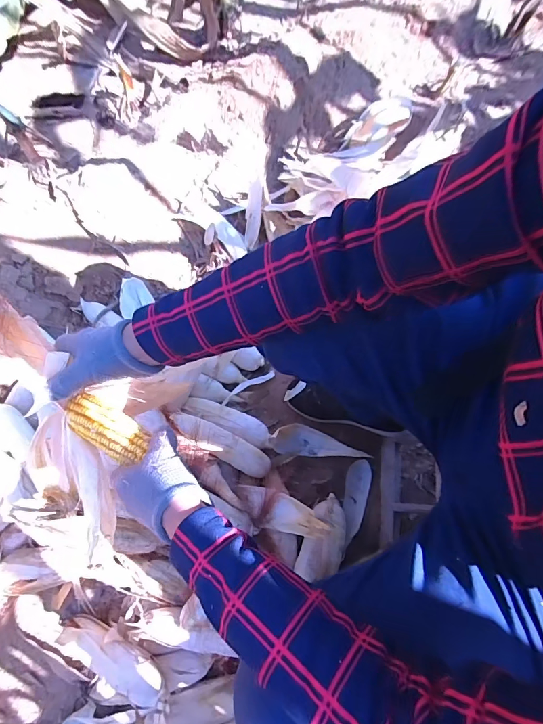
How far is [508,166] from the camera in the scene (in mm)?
215

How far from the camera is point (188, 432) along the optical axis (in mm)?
649

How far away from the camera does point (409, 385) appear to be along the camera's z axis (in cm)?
40.5

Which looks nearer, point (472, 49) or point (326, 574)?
point (326, 574)

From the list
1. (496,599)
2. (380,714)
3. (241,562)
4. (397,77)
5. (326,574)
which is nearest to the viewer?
(380,714)

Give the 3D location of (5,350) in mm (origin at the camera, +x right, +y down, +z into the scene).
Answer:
(-245, -7, 324)

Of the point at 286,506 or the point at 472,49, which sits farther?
the point at 472,49

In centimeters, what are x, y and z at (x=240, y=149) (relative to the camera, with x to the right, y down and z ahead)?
(-8.3, -47.6, 96.4)

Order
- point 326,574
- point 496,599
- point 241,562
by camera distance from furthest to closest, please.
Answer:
point 326,574 → point 496,599 → point 241,562

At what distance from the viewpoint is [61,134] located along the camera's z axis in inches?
39.14

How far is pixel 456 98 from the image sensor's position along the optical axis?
3.755ft

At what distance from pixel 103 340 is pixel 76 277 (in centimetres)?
49.9

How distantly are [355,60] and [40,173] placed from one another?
0.808 metres

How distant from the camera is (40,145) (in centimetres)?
94.7

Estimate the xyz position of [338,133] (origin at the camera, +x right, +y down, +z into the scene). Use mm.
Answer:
(149, -530, 1037)

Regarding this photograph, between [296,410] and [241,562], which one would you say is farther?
[296,410]

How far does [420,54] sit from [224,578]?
1377 mm

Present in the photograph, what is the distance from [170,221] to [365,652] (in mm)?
845

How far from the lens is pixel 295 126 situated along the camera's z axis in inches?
39.77

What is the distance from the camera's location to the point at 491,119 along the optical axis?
3.694ft

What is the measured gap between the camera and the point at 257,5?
1222 millimetres

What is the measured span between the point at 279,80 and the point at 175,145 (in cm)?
27.7

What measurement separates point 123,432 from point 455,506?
342mm
